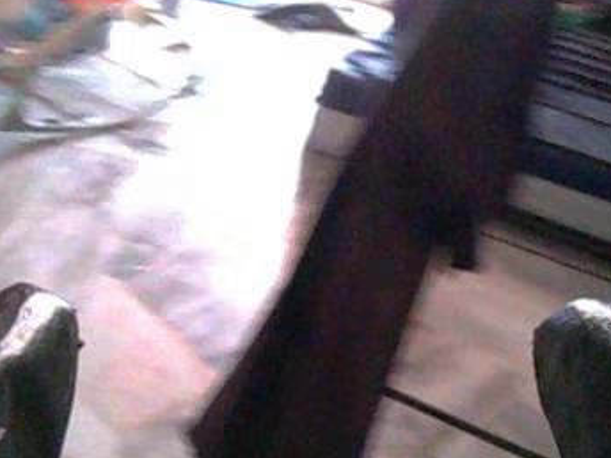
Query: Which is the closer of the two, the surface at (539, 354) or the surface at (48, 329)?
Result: surface at (48, 329)
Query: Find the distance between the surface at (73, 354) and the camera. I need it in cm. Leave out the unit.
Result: 9.6
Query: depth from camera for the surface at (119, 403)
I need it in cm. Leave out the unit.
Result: 104.8
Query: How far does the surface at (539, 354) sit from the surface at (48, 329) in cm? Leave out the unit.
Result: 6.8
